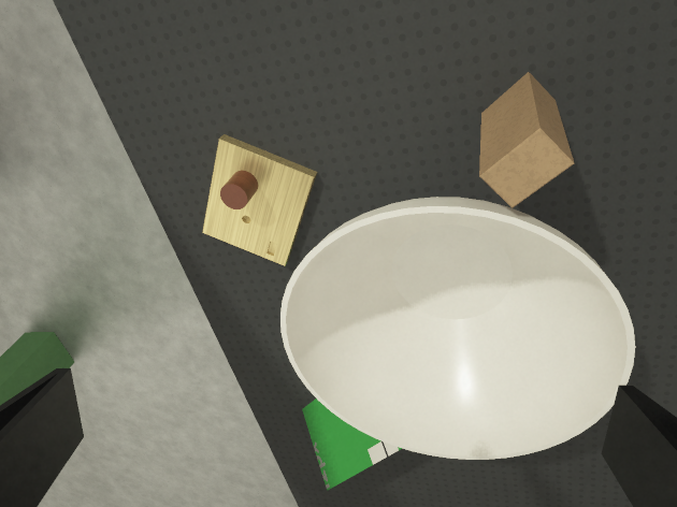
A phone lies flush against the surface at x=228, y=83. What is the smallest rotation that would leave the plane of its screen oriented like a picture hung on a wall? About 90°
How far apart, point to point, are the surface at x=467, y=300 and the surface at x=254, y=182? About 172 millimeters
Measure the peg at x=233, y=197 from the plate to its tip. About 20 millimeters
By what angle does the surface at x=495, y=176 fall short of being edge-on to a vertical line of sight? About 90°
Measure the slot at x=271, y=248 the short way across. About 6 millimeters
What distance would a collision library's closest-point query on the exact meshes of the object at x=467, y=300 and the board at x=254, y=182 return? About 45 millimeters
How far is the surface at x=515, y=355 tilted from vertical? About 41°
